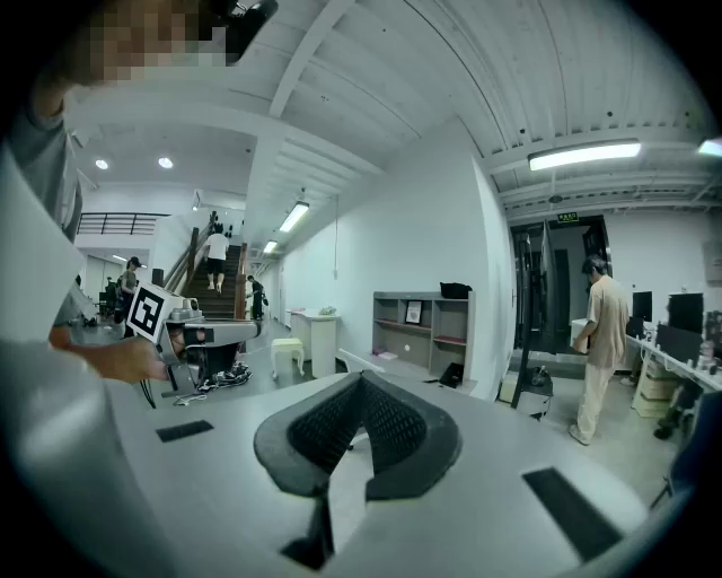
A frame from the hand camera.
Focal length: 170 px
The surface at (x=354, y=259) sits 2.2 meters from the camera.
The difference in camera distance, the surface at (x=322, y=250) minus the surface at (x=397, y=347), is 1.3 meters.
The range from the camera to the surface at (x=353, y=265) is 2.2 meters.
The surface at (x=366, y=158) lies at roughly 1.6 meters from the camera.
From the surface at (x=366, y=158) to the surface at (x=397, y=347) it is 2.0 meters.
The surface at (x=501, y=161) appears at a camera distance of 1.3 meters.
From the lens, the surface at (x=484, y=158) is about 1.5 meters away.
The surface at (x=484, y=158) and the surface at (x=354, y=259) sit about 2.0 meters from each other.
